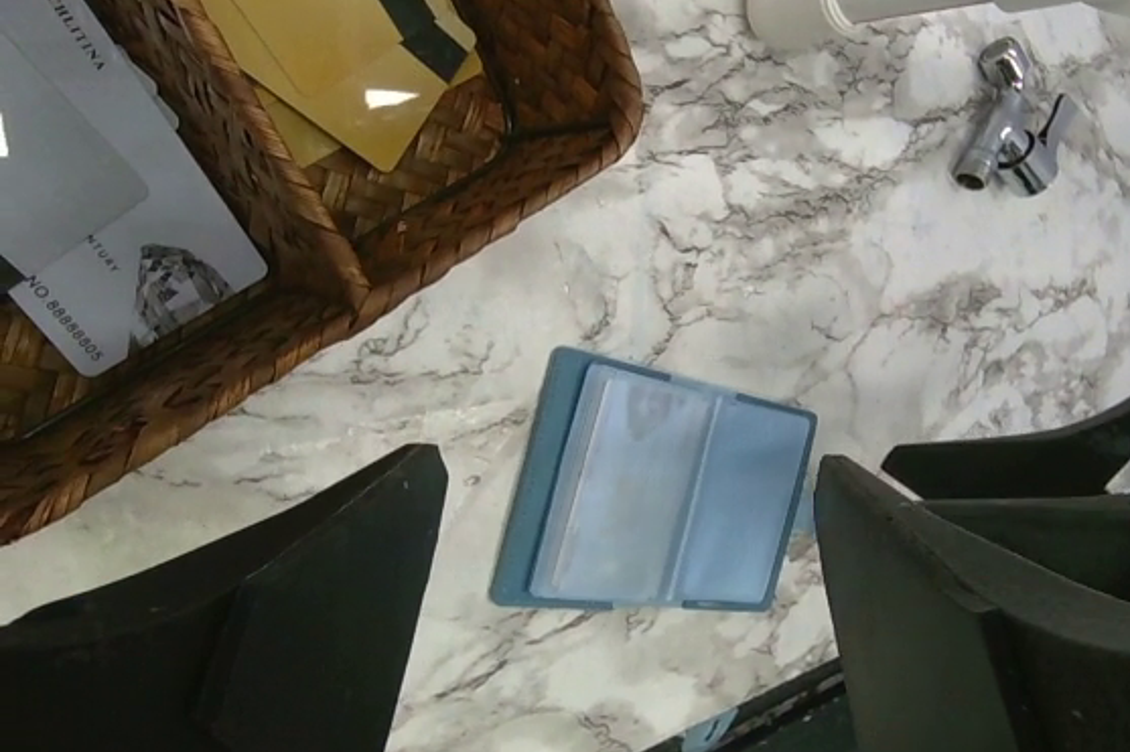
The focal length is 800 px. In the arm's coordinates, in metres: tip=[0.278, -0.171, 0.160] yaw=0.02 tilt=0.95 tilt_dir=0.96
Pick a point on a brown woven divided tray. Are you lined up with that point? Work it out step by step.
Brown woven divided tray: pixel (84, 436)
Going straight down, the gripper lands at: (354, 378)
Offset right in the image ≈ -0.077 m
Offset up in the image ≈ 0.001 m
Image right, in the arm's axes = (cos(yaw), sin(yaw)) = (cos(0.02), sin(0.02)) = (1.000, 0.020)
Image up, in the arm's axes = (-sin(yaw), cos(yaw)) = (-0.020, 1.000)
Move = offset right × image right + offset up × image up = -0.077 × (1.000, 0.020) + 0.001 × (-0.020, 1.000) = (-0.077, -0.001) m
Goal = tip + move = (0.278, -0.171) + (-0.077, -0.001) = (0.201, -0.172) m
Length of the move = √((-0.077)² + (-0.001)²) = 0.077 m
Lined up (within 0.02 m)? 0.077 ≥ 0.02, so no
